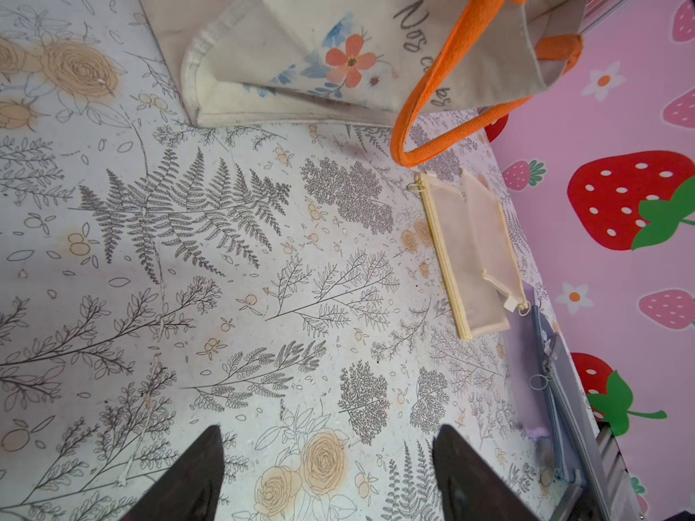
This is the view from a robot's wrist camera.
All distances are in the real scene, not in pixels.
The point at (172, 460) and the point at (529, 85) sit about 336 mm from each other.
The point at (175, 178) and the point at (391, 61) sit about 192 mm from each other.
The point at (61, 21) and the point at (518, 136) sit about 785 mm from each other.
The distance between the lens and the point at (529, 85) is 228 mm.
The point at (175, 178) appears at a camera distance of 215 mm.
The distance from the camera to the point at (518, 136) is 702 mm.
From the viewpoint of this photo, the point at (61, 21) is 202 mm away.
